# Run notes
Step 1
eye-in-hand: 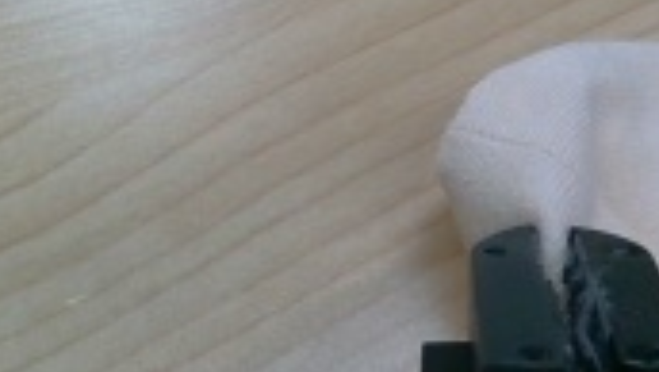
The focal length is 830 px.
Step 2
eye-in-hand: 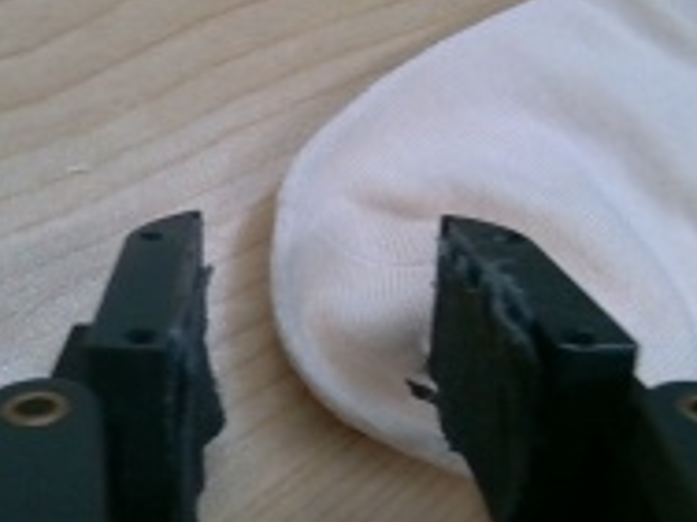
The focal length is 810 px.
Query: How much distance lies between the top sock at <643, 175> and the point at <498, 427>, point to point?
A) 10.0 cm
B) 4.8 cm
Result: A
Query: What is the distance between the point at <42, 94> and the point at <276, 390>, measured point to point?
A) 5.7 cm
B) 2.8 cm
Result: A
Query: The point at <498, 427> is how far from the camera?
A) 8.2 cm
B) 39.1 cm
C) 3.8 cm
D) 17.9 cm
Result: A
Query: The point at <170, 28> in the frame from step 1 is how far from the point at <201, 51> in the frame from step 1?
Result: 0.8 cm
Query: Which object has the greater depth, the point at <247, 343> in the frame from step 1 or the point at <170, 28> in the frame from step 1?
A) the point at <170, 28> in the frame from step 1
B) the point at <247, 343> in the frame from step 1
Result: A
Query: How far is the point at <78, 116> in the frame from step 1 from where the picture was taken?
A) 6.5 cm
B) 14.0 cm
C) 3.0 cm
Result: B
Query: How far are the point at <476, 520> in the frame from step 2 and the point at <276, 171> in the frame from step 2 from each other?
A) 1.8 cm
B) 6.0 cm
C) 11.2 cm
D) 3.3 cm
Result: B
